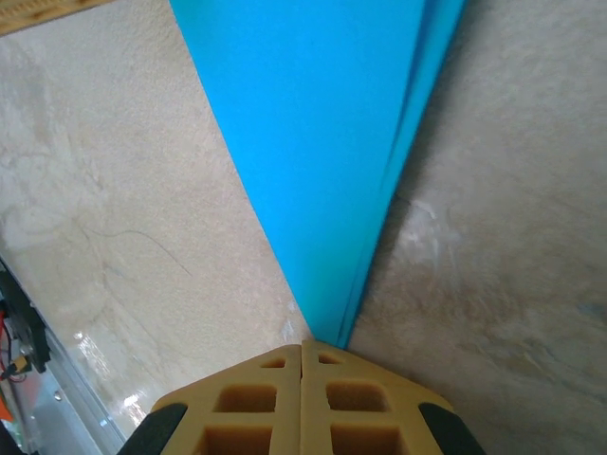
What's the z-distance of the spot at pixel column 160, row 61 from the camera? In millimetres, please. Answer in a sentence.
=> It's about 99mm away.
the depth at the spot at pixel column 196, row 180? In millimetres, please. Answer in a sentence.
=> The spot at pixel column 196, row 180 sits about 104mm away.
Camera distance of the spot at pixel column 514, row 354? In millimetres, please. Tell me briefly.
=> Roughly 60mm from the viewpoint.
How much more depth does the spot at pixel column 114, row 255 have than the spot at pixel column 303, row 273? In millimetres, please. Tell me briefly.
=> Estimated 73mm.
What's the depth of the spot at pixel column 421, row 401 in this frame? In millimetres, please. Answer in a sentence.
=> The camera is 64mm from the spot at pixel column 421, row 401.
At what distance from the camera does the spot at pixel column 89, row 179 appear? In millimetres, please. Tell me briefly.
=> 154mm or so.
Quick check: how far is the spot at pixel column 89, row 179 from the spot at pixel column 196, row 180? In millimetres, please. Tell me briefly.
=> About 78mm, straight-line.
